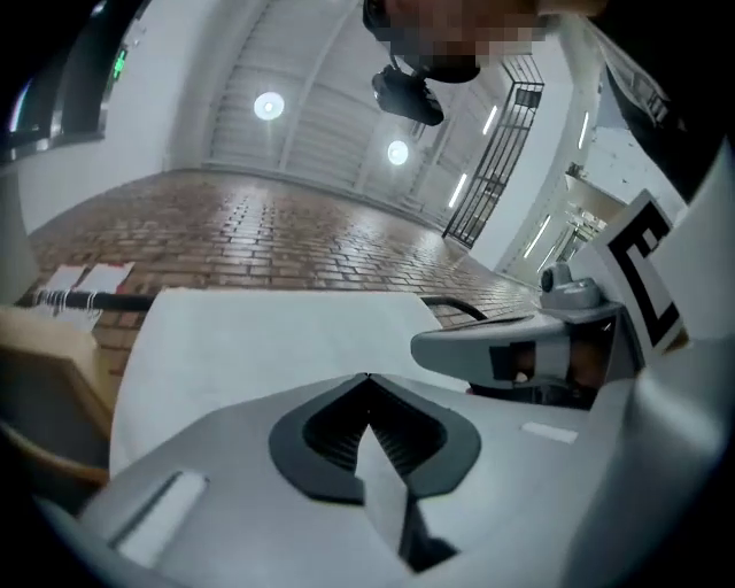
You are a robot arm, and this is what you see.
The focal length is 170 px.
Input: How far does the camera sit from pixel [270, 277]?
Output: 0.547 meters
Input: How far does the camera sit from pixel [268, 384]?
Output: 0.126 meters
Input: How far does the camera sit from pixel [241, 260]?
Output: 0.555 meters
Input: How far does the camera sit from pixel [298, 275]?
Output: 0.616 meters
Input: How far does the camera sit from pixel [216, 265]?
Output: 0.478 meters
